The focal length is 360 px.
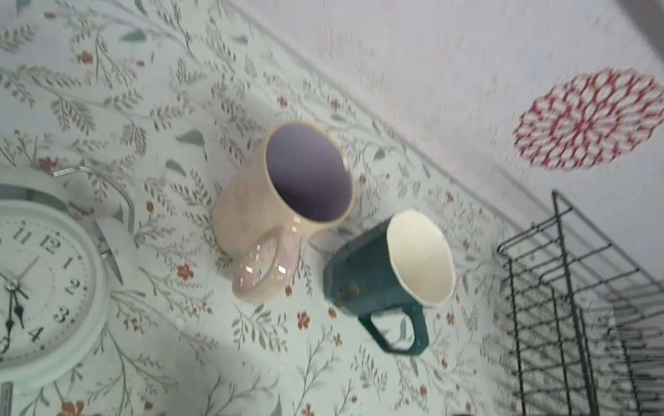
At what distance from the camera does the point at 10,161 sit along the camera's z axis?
0.252 meters

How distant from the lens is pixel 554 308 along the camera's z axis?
0.676 meters

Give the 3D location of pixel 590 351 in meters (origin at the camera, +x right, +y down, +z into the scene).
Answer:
(0.458, 0.245, 0.707)

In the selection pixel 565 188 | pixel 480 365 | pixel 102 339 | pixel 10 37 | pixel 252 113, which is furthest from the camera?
pixel 565 188

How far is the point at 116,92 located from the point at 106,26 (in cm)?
7.5

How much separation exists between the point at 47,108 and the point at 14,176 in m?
0.104

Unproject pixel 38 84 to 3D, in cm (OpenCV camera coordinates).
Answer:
(-25.5, -10.1, 28.7)

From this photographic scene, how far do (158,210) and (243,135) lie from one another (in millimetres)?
135

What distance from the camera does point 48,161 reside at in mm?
269

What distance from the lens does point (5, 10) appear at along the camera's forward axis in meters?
0.292

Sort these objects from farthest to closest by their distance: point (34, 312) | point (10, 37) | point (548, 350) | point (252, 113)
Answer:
point (548, 350) → point (252, 113) → point (10, 37) → point (34, 312)

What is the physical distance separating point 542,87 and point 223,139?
1.464 feet

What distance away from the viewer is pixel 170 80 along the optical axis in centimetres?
37.2

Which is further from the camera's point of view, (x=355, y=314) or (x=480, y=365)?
(x=480, y=365)

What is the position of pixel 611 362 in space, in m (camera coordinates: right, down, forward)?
(0.516, 0.275, 0.741)

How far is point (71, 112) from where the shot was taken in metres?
0.296

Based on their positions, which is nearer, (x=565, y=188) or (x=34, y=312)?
(x=34, y=312)

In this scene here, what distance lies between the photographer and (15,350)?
0.602 ft

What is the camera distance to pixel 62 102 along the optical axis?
0.293 m

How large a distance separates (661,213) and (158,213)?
804 mm

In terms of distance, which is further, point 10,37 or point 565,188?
point 565,188

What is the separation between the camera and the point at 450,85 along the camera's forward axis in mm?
568

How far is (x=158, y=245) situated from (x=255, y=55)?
0.903 feet
